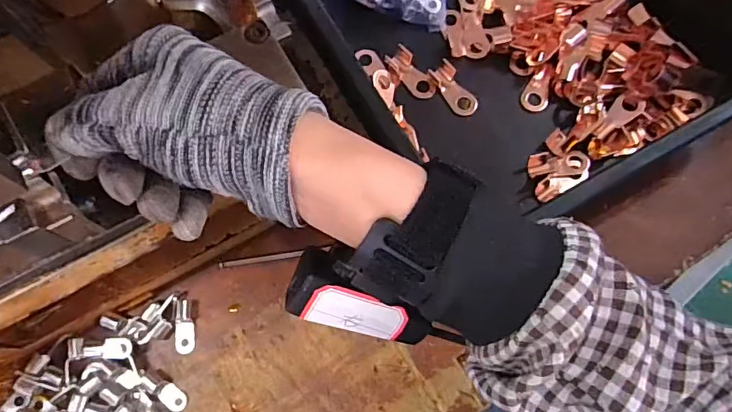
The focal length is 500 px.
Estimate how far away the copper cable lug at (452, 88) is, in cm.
35.7
